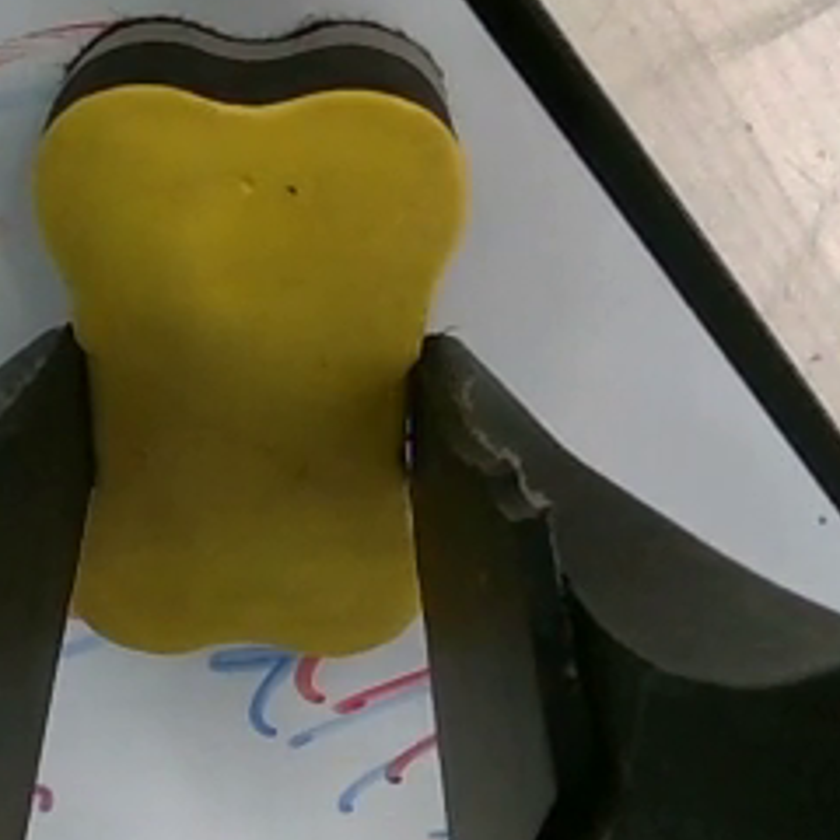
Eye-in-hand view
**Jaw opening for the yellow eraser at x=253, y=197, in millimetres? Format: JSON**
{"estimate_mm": 34}

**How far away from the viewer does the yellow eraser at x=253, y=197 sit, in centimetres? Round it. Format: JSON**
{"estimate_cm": 13}

